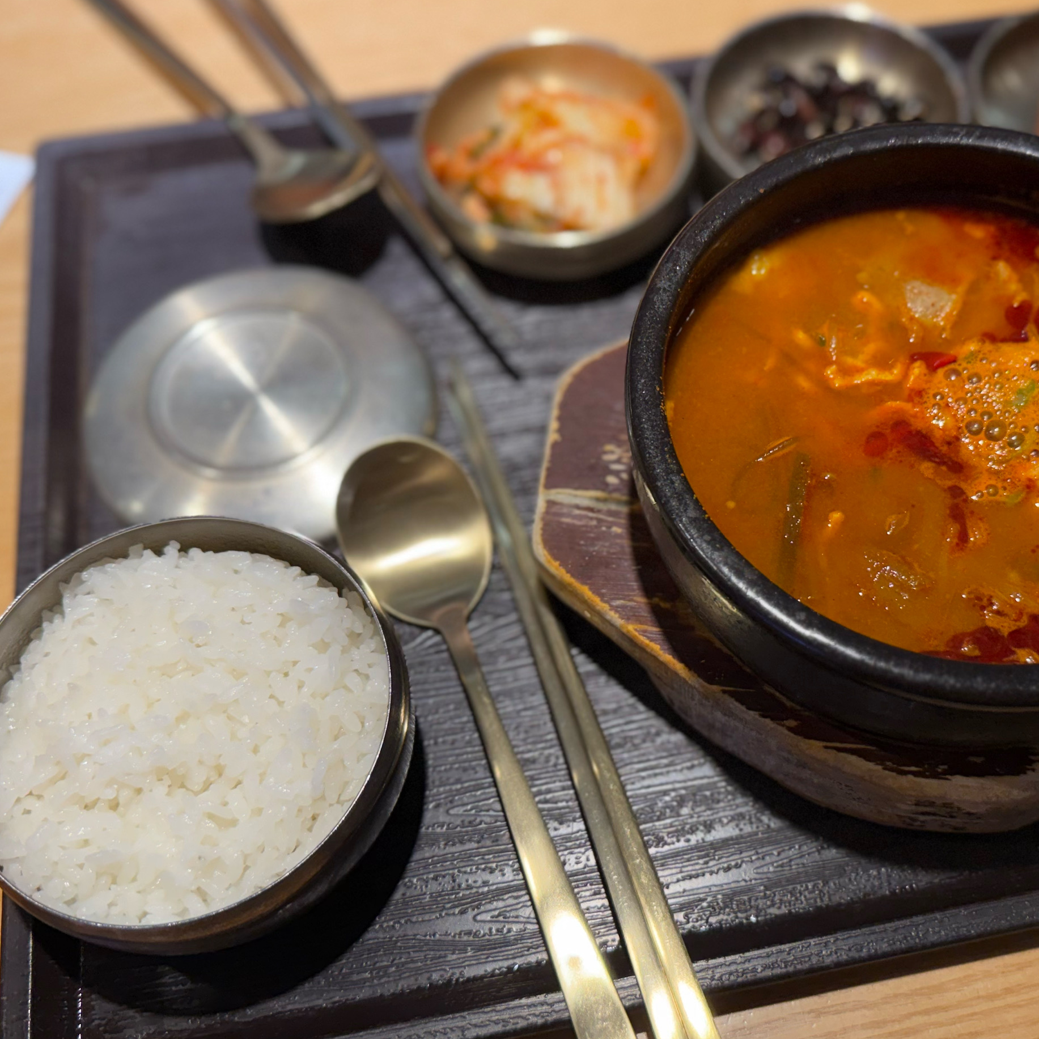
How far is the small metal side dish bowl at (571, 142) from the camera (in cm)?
50.9
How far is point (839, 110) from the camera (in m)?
0.520
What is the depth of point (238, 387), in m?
0.459
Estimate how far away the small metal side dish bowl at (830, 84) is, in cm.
54.1
